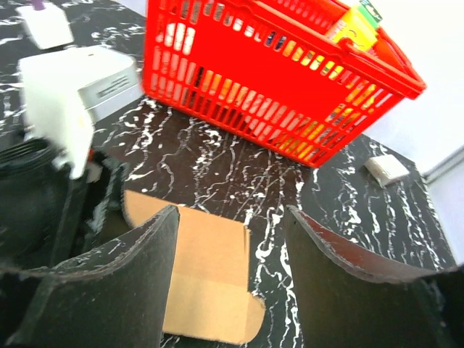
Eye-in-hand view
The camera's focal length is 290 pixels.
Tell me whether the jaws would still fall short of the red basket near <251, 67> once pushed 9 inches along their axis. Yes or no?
yes
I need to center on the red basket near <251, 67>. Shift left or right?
right
